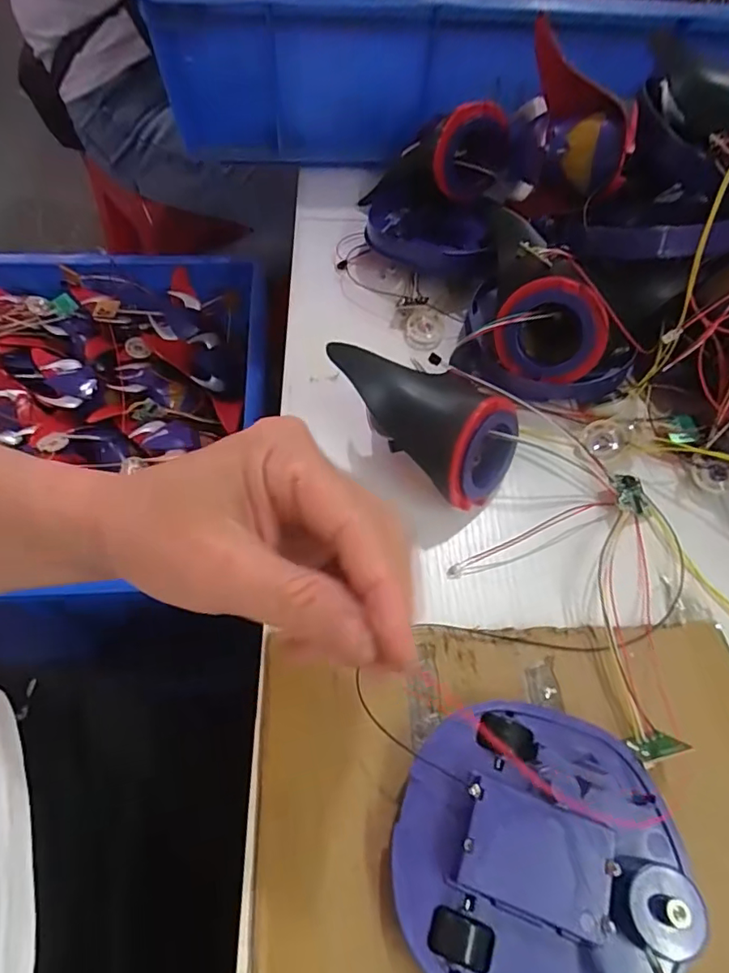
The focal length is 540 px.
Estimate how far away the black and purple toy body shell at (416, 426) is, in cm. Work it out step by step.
Edge pixels: (325, 351), (516, 444)
True size ≈ 11.0 cm
Size in the image = √((516 − 325)² + (444 − 351)²) = 212 px
Depth = focal length × true size ÷ size in the image = 540 × 11.0 ÷ 212 = 28.0 cm
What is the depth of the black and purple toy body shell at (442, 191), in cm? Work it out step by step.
Edge pixels: (462, 103), (462, 279)
True size ≈ 12.9 cm
Size in the image = 279 − 103 = 176 px
Depth = focal length × true size ÷ size in the image = 540 × 12.9 ÷ 176 = 39.6 cm
